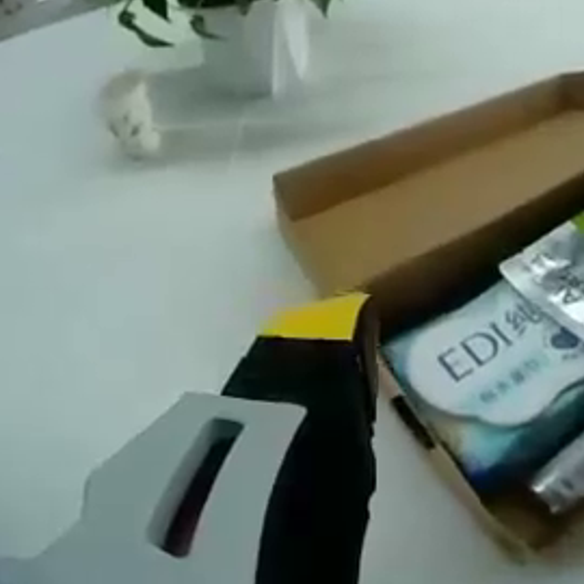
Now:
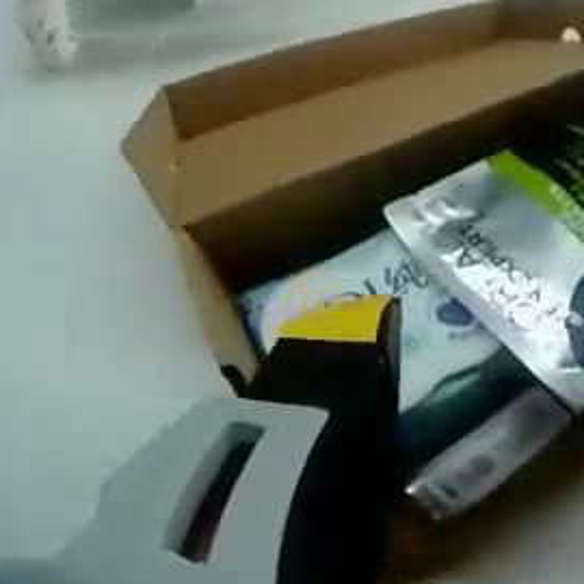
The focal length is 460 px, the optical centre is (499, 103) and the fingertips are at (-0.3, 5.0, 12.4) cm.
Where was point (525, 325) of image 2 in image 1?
out of view
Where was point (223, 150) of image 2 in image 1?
[342, 228]
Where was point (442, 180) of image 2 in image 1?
[540, 239]
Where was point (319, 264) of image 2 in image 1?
[449, 314]
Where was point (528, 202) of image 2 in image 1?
out of view
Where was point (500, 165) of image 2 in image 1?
[583, 223]
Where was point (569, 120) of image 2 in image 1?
out of view
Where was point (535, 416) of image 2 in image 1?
out of view
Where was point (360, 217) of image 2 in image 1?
[480, 273]
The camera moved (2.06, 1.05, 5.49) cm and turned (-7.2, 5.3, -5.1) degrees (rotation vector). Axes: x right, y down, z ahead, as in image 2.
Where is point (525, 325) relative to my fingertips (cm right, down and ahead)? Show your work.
Match in image 1: out of view, so can't triangulate
Depth ≈ 15.9 cm
Right of the camera ≈ 1.0 cm
Down from the camera ≈ 8.4 cm
From the fingertips = (right, down, depth) - fingertips = (1.0, 8.4, 15.9) - (-0.3, 5.0, 12.4) = (1.3, 3.4, 3.5) cm
Between the fingers? no
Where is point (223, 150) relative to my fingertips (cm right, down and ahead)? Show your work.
Match in image 1: (342, 228)
Lens distortion: too large to triangulate
Depth ≈ 22.4 cm
Right of the camera ≈ -15.5 cm
Down from the camera ≈ 2.6 cm
From the fingertips = (right, down, depth) - fingertips = (-15.5, 2.6, 22.4) - (-0.3, 5.0, 12.4) = (-15.2, -2.4, 10.0) cm
Between the fingers? no
